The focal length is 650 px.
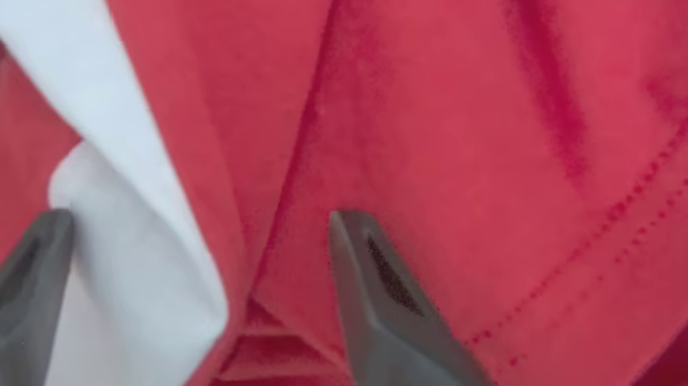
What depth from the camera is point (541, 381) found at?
0.325 ft

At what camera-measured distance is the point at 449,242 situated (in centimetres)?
10.2

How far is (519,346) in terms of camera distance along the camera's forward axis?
0.100 meters

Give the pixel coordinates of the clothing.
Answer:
[542,100]

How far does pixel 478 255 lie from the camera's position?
10.2 centimetres

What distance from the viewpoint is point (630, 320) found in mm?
101
